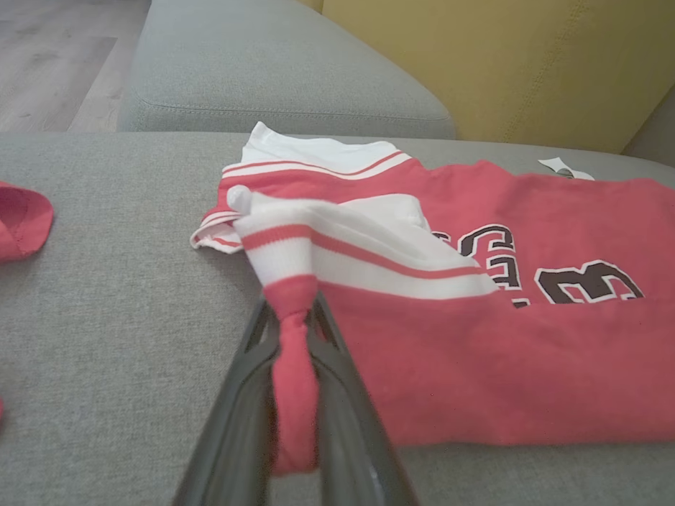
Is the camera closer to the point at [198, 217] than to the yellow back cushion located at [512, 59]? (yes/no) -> Yes.
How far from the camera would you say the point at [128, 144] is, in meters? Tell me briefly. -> The point at [128, 144] sits 0.292 m from the camera.
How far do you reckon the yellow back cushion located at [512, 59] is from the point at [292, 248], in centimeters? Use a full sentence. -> distance from the yellow back cushion located at [512, 59] to the point at [292, 248] is roughly 65.4 cm
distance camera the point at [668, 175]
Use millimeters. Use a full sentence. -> The point at [668, 175] appears at a camera distance of 521 mm.
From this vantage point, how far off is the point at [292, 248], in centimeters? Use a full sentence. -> From where the picture was taken, the point at [292, 248] is about 9.1 cm away.
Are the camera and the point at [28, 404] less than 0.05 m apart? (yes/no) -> No.
